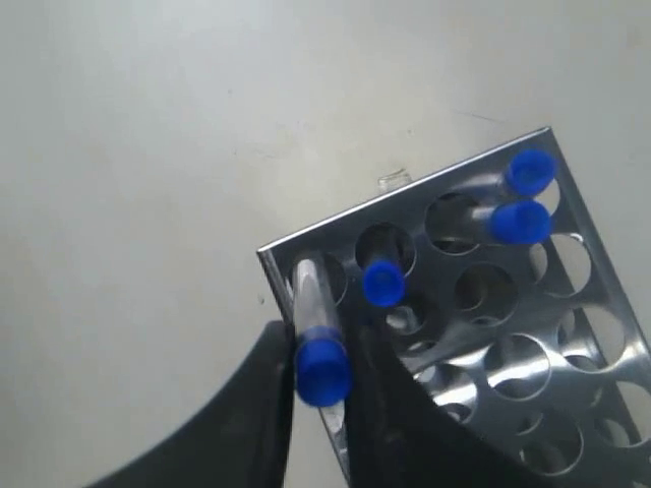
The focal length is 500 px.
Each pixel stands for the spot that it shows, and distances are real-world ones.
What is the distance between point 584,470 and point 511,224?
3.62 inches

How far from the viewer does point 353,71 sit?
0.262 metres

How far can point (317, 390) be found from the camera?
0.099 m

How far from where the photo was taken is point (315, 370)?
99 mm

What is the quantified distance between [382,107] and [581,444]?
0.562ft

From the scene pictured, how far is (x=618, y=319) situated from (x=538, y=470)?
0.185ft

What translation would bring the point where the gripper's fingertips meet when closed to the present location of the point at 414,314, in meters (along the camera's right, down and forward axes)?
(0.031, -0.001, 0.050)

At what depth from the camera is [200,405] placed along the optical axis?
25.5 centimetres

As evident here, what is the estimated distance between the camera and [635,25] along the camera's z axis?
0.256 meters

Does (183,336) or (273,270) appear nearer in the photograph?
(273,270)

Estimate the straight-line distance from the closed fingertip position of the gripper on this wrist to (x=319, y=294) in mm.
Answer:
20

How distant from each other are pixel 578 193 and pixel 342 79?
13.6cm

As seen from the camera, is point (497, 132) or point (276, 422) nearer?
point (276, 422)

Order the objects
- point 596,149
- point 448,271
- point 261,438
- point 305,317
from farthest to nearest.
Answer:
1. point 596,149
2. point 448,271
3. point 305,317
4. point 261,438

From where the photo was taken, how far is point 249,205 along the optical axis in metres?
0.260

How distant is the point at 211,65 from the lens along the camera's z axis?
0.874ft

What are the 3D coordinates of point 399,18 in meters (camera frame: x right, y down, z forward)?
(0.039, -0.106, 0.263)

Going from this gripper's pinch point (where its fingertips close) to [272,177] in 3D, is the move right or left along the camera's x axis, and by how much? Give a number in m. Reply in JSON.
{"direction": "left", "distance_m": 0.026}

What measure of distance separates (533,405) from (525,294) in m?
0.037

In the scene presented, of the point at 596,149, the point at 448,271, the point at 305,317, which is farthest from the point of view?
the point at 596,149

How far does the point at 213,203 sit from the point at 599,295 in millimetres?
179

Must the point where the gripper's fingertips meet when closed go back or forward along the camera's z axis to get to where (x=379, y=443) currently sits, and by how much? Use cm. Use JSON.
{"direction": "back", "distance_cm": 4.8}

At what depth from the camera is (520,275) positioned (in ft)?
0.552

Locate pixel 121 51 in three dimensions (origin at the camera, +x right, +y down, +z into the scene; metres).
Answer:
(-0.108, -0.091, 0.270)

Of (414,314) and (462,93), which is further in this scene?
(462,93)

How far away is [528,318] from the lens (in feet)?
0.552

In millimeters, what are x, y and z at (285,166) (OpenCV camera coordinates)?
(-20, -29, 261)
